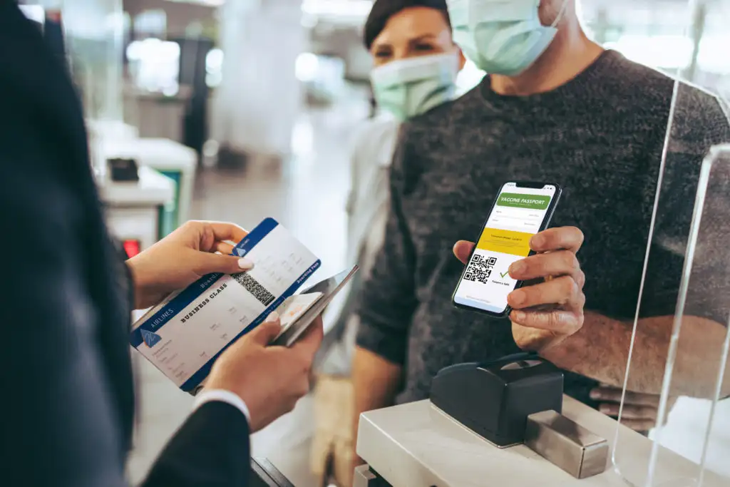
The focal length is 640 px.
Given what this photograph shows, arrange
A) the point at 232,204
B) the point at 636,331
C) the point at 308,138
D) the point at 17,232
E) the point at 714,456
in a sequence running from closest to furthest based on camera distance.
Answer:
the point at 17,232
the point at 714,456
the point at 636,331
the point at 232,204
the point at 308,138

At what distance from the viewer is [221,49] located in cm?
891

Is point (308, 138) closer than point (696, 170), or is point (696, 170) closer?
point (696, 170)

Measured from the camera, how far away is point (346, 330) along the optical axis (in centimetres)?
235

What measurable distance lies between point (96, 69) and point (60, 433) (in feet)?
14.9

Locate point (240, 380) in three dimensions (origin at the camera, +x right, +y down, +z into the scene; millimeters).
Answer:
(-112, 123, 580)

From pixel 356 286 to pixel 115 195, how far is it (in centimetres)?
89

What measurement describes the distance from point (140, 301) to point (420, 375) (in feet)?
1.66

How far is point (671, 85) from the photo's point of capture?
2.89 feet

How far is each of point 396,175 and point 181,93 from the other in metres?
8.14

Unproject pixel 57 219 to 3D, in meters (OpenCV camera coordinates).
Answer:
(-0.19, -0.01, 0.40)

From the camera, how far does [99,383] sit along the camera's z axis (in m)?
0.42

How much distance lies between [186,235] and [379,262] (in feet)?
1.62

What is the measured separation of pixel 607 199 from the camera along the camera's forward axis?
2.93ft

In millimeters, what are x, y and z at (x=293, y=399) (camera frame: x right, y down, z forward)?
(-70, 152, 626)

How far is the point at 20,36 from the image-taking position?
41 centimetres

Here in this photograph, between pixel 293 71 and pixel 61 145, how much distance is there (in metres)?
7.83

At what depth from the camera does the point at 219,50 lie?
9852 mm

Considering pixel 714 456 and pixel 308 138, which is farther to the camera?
pixel 308 138

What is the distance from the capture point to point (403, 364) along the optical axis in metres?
1.25

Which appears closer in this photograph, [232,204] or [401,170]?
[401,170]

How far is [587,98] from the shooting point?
93 cm

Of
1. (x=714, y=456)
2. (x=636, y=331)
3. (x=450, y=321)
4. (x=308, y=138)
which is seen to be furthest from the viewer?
(x=308, y=138)
